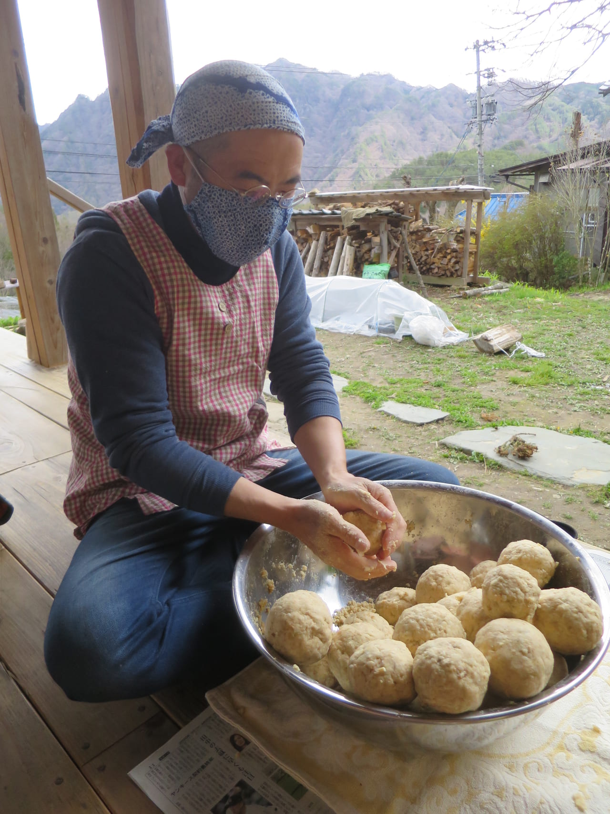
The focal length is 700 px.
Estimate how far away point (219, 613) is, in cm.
95.1
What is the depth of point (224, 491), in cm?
91.0
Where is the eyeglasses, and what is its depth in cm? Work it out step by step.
Pixel: (256, 191)
Endpoints: (185, 152), (299, 202)
Span in pixels = √((299 − 185)² + (202 − 152)²) = 124 px
True span ≈ 17.1 cm
Distance from the camera = focal length × true span ÷ span in pixels = 700 × 17.1 ÷ 124 = 96.5 cm
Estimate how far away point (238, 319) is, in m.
1.041
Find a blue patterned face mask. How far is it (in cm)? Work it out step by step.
Pixel: (236, 223)
Endpoints: (185, 208), (280, 236)
Span in pixels = √((280 − 185)² + (236 − 208)²) = 99 px
True span ≈ 13.9 cm
Distance from the camera = focal length × true span ÷ span in pixels = 700 × 13.9 ÷ 99 = 98.3 cm
